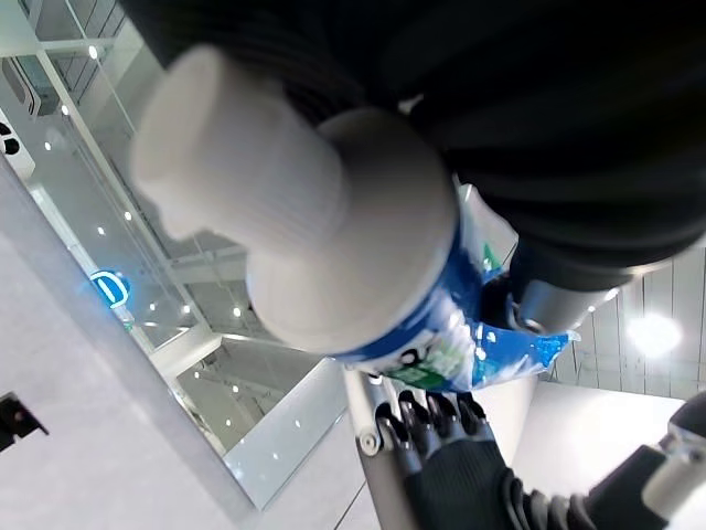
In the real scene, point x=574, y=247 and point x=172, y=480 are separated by 629 millimetres, point to point.
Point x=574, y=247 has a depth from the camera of 68 millimetres.
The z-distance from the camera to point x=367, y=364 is 88 millimetres.
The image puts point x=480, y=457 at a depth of 147 millimetres.
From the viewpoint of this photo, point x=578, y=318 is 101 millimetres away.
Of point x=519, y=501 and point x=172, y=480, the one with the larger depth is point x=172, y=480.
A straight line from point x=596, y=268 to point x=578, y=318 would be 33 millimetres long.
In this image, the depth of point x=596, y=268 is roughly 75 millimetres.
